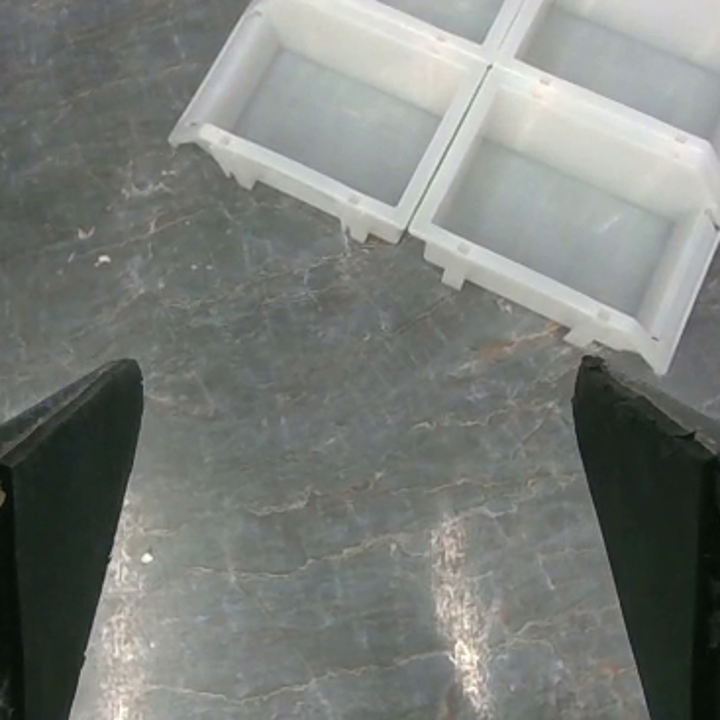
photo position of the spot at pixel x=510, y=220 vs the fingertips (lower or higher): higher
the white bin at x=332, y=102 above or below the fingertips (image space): above
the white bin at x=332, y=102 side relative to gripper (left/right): left
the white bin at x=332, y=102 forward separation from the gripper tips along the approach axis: 37.6 cm
